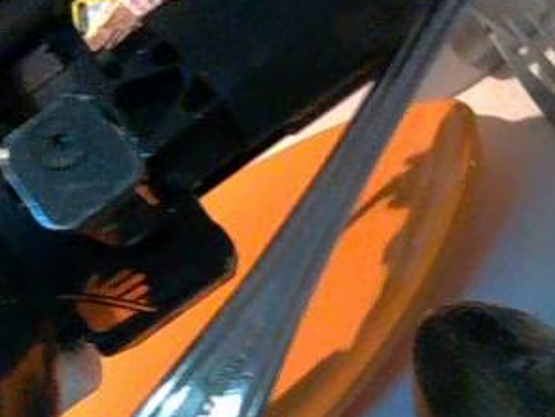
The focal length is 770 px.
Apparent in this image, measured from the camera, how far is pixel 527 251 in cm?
20.1

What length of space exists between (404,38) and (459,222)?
0.306ft

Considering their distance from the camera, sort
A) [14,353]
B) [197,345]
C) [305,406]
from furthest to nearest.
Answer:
[305,406], [197,345], [14,353]

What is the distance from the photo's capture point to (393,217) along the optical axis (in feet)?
0.779

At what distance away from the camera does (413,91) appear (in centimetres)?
13.2

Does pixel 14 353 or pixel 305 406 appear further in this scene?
pixel 305 406

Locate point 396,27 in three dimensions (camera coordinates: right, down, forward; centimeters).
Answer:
(1.9, -2.9, 13.1)

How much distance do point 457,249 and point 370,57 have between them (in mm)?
99

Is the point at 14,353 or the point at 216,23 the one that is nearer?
the point at 14,353

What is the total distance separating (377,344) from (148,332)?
0.089 metres

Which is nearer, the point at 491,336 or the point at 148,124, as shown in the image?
the point at 491,336

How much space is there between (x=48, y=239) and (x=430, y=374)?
0.057 meters

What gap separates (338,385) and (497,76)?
13.9 centimetres

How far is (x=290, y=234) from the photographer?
11.6 cm

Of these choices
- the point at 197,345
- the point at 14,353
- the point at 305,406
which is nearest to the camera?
the point at 14,353

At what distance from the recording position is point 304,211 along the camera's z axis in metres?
0.118

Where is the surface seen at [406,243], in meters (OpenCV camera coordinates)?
(0.035, 0.010, 0.219)

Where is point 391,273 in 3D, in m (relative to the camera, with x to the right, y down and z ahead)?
(0.031, 0.018, 0.215)

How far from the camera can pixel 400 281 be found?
20.9cm

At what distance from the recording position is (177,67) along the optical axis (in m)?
0.121

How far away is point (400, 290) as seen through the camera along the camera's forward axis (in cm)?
20.5

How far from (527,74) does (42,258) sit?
0.642 ft

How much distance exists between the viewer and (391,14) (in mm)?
130
